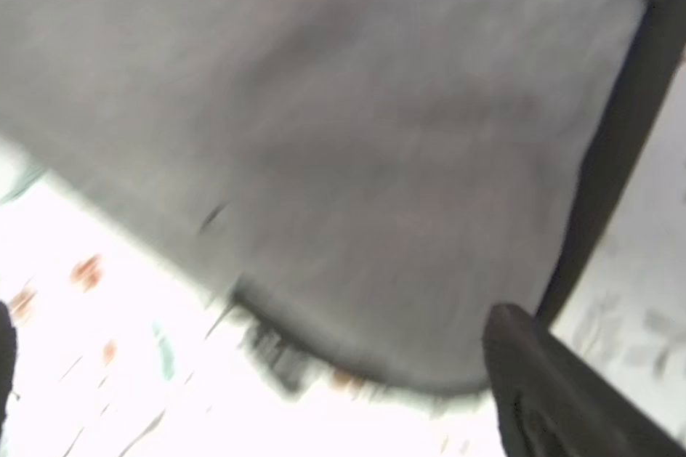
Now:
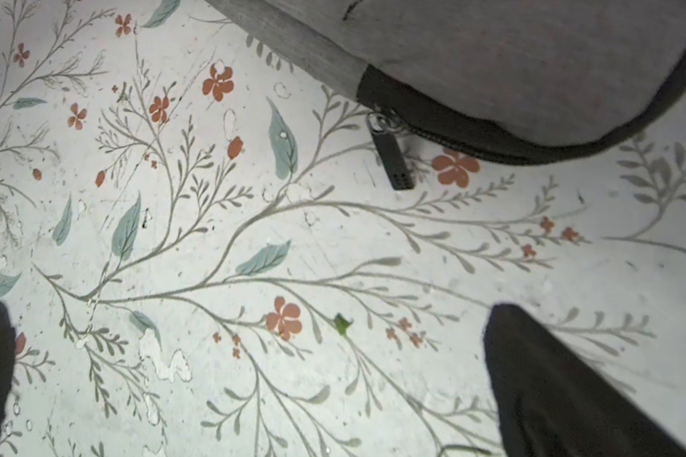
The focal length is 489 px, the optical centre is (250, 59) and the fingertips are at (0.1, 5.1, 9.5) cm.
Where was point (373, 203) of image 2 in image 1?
[262, 418]
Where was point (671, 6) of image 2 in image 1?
[530, 225]
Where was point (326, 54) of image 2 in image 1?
[196, 256]
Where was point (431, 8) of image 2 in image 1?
[294, 220]
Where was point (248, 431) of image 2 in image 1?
out of view
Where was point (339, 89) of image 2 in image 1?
[213, 290]
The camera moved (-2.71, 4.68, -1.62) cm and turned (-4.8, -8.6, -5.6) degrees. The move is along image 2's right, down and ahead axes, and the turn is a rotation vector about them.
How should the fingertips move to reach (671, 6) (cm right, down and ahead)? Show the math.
Same point in image 1: (530, 225)
Lens distortion: small
With the camera's turn undone = (530, 225) rotated by (4.8, 8.6, 5.6) degrees = (609, 227)
Shift in y = 227 - 6 = 221 px
Pixels from centre = 227 - 59 = 168 px
Depth = (focal length × move down - pixels from centre × move ahead) / shift = (489 × 4.68 - 168 × (-1.62)) / 221 = (2288.52 - (-272.16)) / 221 = 2560.68 / 221 = 11.6 cm
Right of the camera = (x - centre x) × depth / focal length = (671 - 250) × 11.6 / 489 = 10.0 cm
Down from the camera = (y - centre y) × depth / focal length = (6 - 59) × 11.6 / 489 = -1.3 cm
Offset = (right, down, depth) - fingertips = (10.0, -1.3, 11.6) - (0.1, 5.1, 9.5) = (9.9, -6.4, 2.1) cm
Between the fingers? no
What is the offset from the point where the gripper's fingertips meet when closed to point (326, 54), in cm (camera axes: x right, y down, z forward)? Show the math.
Same point in image 1: (196, 256)
Lens distortion: small
With the camera's turn undone = (196, 256) rotated by (4.8, 8.6, 5.6) degrees = (254, 206)
Shift in y = 206 - 54 = 152 px
Pixels from centre = 206 - 59 = 147 px
Depth = (focal length × move down - pixels from centre × move ahead) / shift = (489 × 4.68 - 147 × (-1.62)) / 152 = (2288.52 - (-238.14)) / 152 = 2526.66 / 152 = 16.6 cm
Right of the camera = (x - centre x) × depth / focal length = (326 - 250) × 16.6 / 489 = 2.6 cm
Down from the camera = (y - centre y) × depth / focal length = (54 - 59) × 16.6 / 489 = -0.2 cm
Offset = (right, down, depth) - fingertips = (2.6, -0.2, 16.6) - (0.1, 5.1, 9.5) = (2.5, -5.3, 7.1) cm
Between the fingers? no
